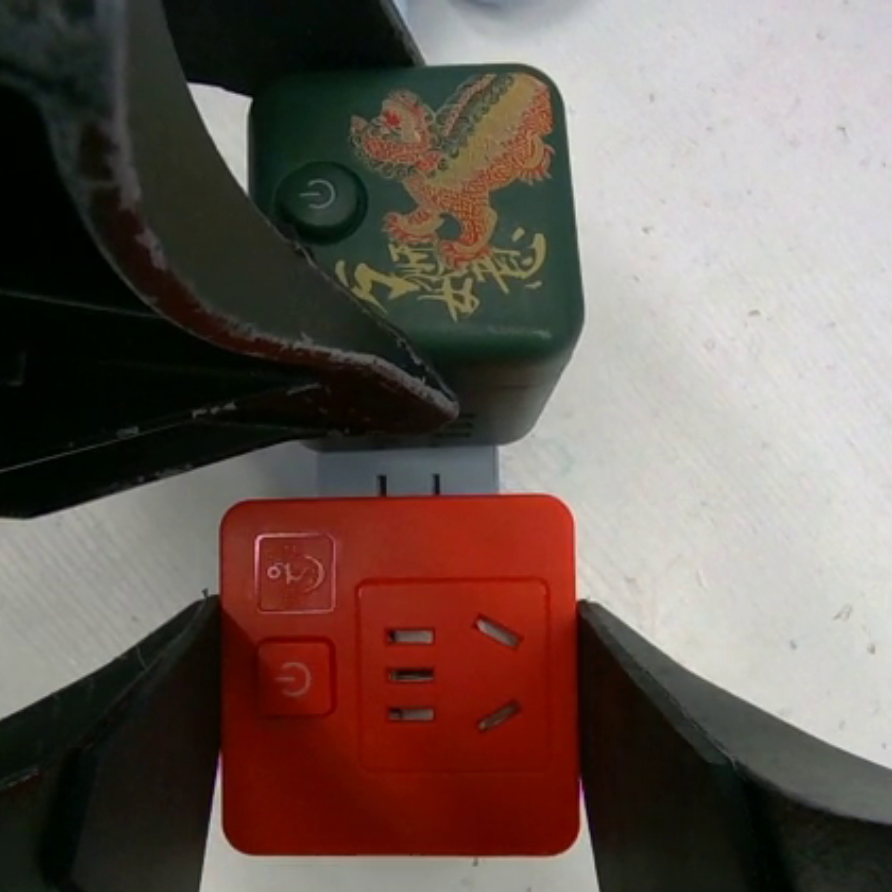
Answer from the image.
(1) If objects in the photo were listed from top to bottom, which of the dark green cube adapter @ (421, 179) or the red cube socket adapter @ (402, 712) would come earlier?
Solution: the dark green cube adapter
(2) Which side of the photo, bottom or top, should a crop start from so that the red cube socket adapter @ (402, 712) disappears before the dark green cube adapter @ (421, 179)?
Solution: bottom
